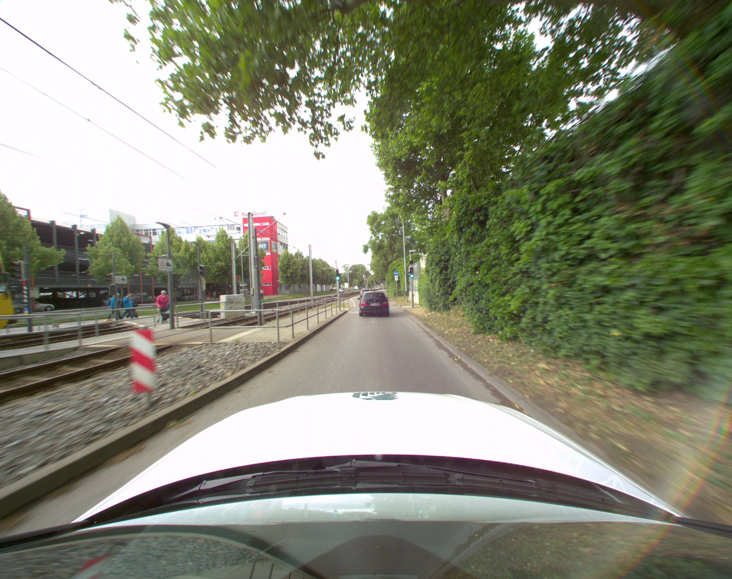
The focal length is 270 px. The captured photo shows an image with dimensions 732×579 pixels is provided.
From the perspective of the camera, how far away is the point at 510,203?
465 centimetres

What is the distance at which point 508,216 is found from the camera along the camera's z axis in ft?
16.0

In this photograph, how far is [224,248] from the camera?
152ft

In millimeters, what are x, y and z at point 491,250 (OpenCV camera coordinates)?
(2454, -750, 5569)

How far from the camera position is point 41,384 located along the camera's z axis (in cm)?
457

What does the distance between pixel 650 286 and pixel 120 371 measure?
8.84 m

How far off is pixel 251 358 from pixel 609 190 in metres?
6.60

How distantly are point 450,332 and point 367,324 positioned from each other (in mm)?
4650

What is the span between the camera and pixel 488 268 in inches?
269

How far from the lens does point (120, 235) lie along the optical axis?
33127 mm

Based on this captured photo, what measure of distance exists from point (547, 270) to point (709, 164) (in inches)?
68.6

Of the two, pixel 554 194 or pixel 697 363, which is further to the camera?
pixel 554 194

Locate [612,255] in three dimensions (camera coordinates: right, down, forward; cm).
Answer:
(280, -37, 319)

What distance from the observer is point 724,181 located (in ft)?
7.21

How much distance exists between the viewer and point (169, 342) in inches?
320

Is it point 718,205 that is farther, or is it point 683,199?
point 683,199

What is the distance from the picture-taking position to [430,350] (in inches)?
272

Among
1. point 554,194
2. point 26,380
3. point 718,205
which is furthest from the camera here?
point 26,380

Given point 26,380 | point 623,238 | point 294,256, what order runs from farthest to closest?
point 294,256 > point 26,380 > point 623,238

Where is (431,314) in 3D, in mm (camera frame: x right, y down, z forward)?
(2967, 1313, 13494)

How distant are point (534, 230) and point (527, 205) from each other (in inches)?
15.7

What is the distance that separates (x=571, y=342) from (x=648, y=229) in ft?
5.57
